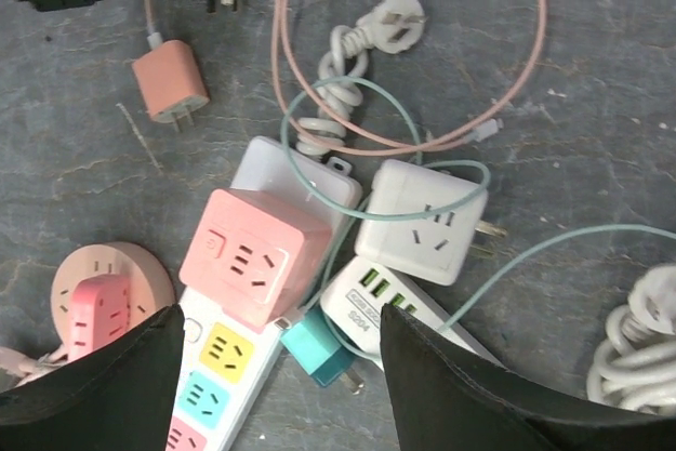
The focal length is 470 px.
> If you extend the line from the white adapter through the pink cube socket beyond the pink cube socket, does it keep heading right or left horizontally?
left
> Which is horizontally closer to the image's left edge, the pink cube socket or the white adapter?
the pink cube socket
